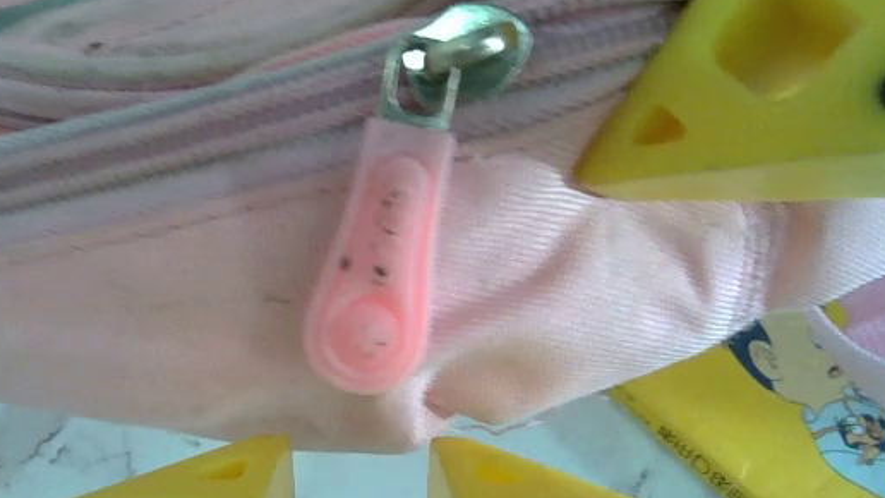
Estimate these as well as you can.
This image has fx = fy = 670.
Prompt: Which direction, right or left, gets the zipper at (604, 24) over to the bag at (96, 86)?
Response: Left

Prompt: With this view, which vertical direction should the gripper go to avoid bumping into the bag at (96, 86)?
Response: Down

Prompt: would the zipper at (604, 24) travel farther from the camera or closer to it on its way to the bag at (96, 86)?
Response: Farther

